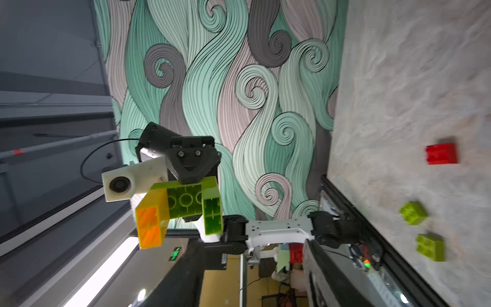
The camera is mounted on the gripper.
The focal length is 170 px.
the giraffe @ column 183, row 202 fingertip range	4in
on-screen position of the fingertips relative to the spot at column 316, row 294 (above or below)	above
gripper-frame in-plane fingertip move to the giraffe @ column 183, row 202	left 3in, then down 1in
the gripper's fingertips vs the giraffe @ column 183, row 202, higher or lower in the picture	lower
